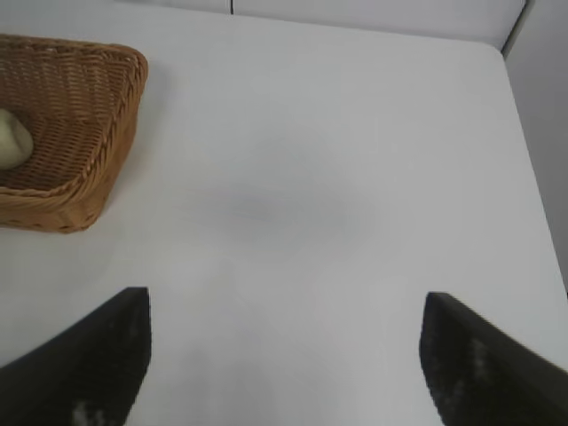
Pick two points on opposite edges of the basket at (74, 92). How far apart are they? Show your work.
True size ≈ 18.1 cm
Edges: (57, 231), (74, 42)
Size in the image = √((74 - 57)² + (231 - 42)²) = 190 px
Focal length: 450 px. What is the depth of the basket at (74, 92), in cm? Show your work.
Depth = focal length · true size / size in the image = 450 · 18.1 / 190 = 42.9 cm
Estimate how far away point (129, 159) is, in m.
0.48
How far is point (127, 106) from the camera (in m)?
0.41
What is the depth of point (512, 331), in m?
0.36
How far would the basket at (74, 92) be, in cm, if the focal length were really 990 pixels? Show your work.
Depth = focal length · true size / size in the image = 990 · 18.1 / 190 = 94.3 cm
